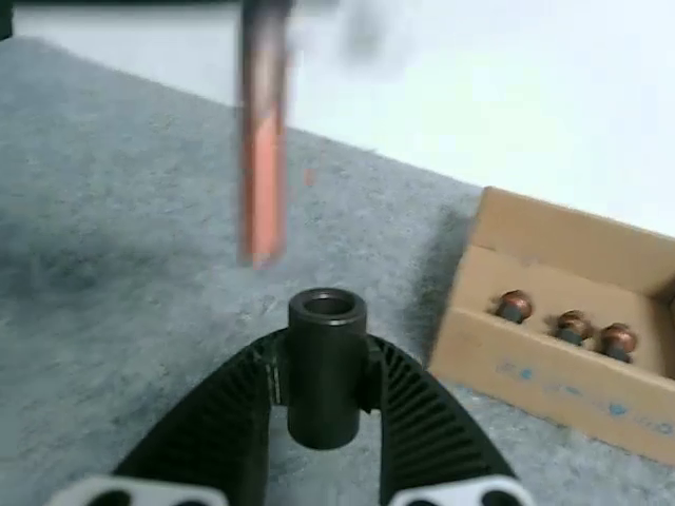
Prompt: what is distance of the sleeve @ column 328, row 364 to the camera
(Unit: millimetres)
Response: 106mm.

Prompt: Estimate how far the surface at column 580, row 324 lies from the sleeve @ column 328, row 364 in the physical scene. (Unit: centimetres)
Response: My estimate is 23.5cm.

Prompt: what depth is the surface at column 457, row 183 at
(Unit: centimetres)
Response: 45.5cm, roughly.

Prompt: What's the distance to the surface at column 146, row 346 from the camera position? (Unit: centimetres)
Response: About 25.6cm from the camera.

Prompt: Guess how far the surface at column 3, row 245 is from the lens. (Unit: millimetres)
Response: The depth is 304mm.

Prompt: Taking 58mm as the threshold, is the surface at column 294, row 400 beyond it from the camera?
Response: yes

